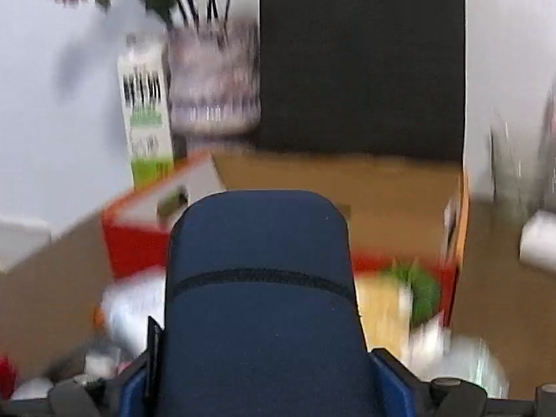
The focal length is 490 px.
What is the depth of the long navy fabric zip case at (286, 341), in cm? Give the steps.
Real size ≈ 5.1 cm
Endpoints: (159, 342), (365, 341)
Apparent size = √((365 − 159)² + (342 − 341)²) = 206 px
Distance from the camera = focal length × real size / apparent size = 490 × 5.1 / 206 = 12.1 cm
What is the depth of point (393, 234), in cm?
55.2
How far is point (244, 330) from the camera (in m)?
0.11
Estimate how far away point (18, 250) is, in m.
1.10
